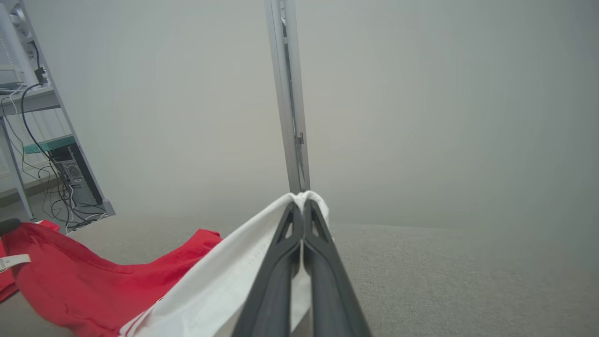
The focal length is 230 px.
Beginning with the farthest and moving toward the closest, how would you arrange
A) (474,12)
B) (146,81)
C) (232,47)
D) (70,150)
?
(70,150) → (146,81) → (232,47) → (474,12)

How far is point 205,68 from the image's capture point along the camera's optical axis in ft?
2.19

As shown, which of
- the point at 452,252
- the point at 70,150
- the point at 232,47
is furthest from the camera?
the point at 70,150

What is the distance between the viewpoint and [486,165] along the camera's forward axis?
56.7 centimetres

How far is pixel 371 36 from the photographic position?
535 millimetres

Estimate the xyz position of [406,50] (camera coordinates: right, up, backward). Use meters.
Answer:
(0.248, 0.319, -0.526)

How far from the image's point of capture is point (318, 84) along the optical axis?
2.016 feet

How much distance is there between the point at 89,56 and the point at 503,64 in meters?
1.20

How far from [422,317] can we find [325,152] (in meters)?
0.50

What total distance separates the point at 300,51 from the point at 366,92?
0.20 meters

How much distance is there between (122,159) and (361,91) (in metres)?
0.93

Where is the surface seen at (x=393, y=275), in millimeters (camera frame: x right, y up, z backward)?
(131, -124, -321)

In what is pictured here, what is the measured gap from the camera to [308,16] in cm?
55.4

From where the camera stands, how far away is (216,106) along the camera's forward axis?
70.8 centimetres

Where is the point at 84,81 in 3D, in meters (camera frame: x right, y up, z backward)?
(-0.772, 0.378, -0.783)

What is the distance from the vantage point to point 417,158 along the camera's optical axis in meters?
0.61

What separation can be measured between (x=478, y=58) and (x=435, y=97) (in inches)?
4.36

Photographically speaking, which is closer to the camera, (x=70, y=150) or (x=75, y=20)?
(x=75, y=20)

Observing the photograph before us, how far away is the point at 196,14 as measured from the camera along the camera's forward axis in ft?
1.99

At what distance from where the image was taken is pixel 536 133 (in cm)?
50.6

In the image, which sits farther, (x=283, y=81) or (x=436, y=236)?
(x=283, y=81)

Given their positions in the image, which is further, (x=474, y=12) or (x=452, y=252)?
(x=474, y=12)

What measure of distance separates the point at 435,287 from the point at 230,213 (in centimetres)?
72.7
